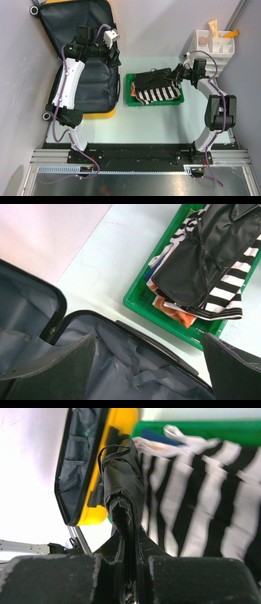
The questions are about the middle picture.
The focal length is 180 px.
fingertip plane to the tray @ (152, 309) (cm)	24.2
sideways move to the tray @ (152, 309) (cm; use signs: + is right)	+0.8
